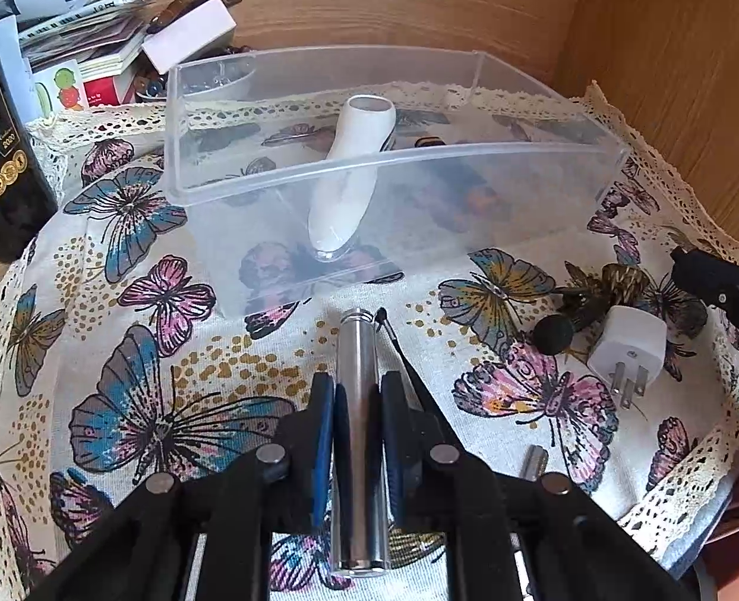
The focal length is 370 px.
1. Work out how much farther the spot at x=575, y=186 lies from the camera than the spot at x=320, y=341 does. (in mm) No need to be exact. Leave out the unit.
33
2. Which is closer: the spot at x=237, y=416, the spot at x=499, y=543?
spot at x=499, y=543
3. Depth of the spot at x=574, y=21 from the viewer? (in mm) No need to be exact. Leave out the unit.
322
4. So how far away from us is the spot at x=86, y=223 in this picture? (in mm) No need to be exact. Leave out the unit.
168
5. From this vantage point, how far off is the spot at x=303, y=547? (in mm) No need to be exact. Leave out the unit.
104
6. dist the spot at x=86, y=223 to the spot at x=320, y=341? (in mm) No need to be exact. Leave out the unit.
164
